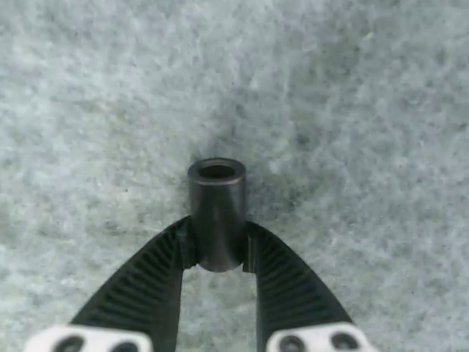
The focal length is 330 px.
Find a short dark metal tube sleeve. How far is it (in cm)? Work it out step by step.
Pixel: (218, 209)
Endpoints: (216, 157), (218, 271)
Size in the image = sqrt((218 - 216)^2 + (271 - 157)^2) = 114 px
True size ≈ 3.9 cm
Depth = focal length * true size / size in the image = 330 * 3.9 / 114 = 11.3 cm
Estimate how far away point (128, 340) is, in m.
0.074
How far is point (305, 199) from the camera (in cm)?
12.2
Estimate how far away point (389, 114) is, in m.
0.113
